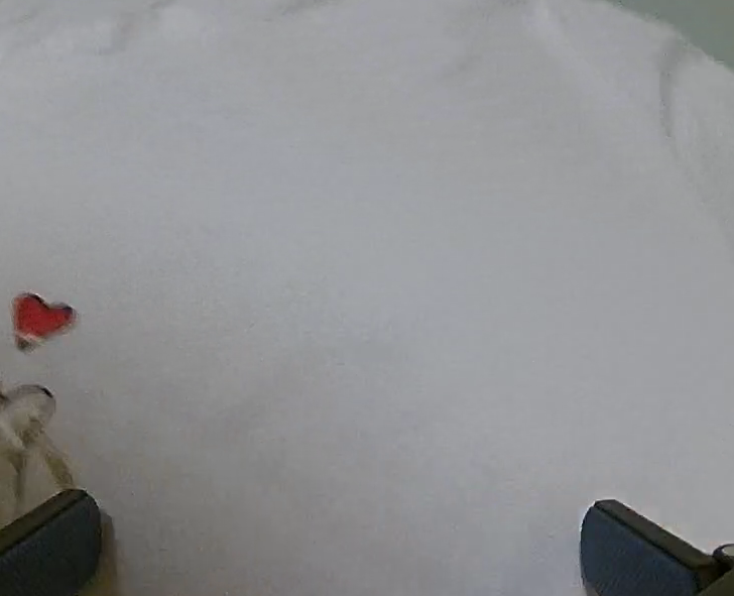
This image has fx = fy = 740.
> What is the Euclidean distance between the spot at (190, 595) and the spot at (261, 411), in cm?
Estimated: 4 cm.
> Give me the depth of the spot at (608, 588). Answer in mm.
Its depth is about 120 mm.
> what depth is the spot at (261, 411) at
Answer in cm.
Its depth is about 16 cm.
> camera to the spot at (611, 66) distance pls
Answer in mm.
The camera is 237 mm from the spot at (611, 66).
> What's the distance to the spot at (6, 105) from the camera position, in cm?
20 cm, roughly.
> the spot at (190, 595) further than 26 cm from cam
No
